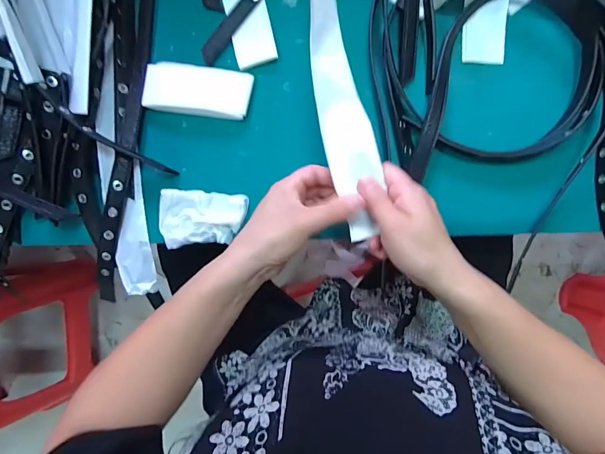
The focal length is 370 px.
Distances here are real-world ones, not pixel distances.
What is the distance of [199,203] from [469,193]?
31.0 centimetres

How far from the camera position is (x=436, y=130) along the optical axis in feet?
1.273

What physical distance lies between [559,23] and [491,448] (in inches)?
17.41

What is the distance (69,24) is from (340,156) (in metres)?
0.339

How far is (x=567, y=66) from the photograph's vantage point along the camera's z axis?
40.7 cm

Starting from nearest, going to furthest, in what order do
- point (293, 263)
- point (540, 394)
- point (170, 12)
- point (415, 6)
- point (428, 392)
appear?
point (428, 392) < point (540, 394) < point (415, 6) < point (170, 12) < point (293, 263)

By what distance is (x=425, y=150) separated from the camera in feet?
1.287

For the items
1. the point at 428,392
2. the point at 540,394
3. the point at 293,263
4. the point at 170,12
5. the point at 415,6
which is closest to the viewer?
the point at 428,392

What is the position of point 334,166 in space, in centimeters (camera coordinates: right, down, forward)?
(2.8, -5.3, 32.5)

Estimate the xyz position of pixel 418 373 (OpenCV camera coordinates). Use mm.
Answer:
(84, 105, 268)

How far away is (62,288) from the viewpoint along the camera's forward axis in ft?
3.521

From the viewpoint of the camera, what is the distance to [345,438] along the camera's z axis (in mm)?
236

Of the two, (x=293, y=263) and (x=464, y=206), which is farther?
(x=293, y=263)

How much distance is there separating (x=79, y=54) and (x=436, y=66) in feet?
1.257

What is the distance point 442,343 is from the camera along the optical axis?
481 mm

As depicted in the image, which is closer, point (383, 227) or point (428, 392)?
point (428, 392)

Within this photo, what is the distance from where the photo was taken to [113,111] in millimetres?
427

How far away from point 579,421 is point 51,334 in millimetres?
1537

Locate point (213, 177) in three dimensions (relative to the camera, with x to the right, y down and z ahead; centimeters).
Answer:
(-10.2, -5.7, 43.1)

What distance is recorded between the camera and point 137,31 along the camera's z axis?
439 mm

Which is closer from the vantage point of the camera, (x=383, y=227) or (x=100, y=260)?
(x=383, y=227)

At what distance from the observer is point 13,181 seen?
0.424 metres

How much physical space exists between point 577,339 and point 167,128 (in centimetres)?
125.0
